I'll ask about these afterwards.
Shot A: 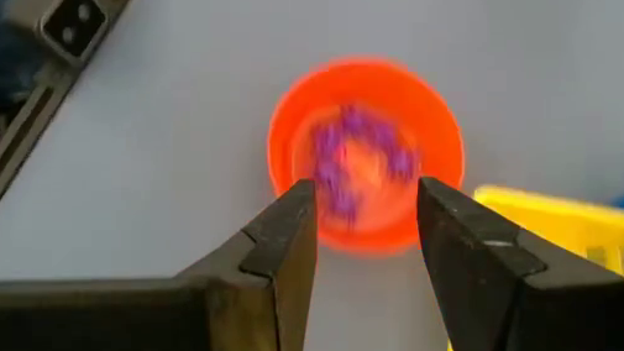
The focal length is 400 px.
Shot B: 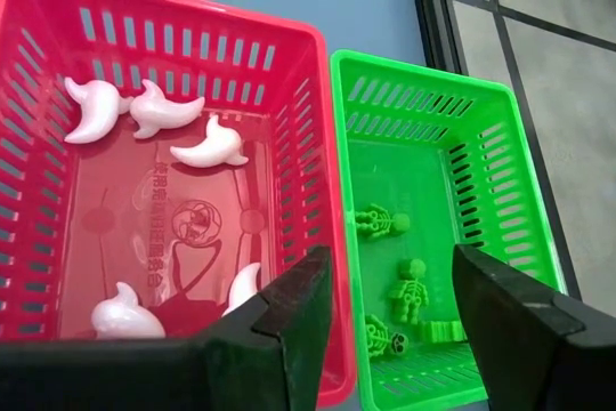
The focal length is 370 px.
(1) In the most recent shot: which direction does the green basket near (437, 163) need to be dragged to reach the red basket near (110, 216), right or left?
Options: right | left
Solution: left
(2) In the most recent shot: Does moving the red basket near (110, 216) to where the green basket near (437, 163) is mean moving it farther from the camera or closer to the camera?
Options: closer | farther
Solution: farther
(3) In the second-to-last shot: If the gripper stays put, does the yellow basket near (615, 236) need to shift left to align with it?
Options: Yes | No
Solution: Yes
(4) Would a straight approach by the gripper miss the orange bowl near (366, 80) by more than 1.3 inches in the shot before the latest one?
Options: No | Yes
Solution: No
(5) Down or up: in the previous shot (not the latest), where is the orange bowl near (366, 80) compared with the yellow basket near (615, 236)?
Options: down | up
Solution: up
